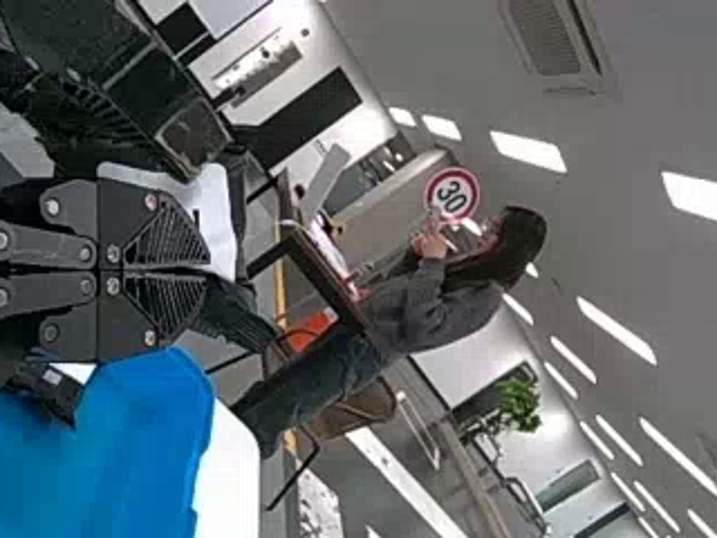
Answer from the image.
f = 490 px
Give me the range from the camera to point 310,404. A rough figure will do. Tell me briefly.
The range from the camera to point 310,404 is 1.5 meters.
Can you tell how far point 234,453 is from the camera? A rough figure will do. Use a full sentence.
From the look of it, point 234,453 is 0.7 meters from the camera.
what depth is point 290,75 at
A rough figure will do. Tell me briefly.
The camera is separated from point 290,75 by 6.9 meters.
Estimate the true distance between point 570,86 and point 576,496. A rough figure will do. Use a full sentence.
Measured point to point, point 570,86 and point 576,496 are 7.2 meters apart.
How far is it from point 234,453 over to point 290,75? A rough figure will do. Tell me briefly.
The straight-line distance between point 234,453 and point 290,75 is 7.0 meters.
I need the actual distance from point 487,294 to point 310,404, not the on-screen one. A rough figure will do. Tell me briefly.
As the crow flies, point 487,294 to point 310,404 is 0.7 meters.
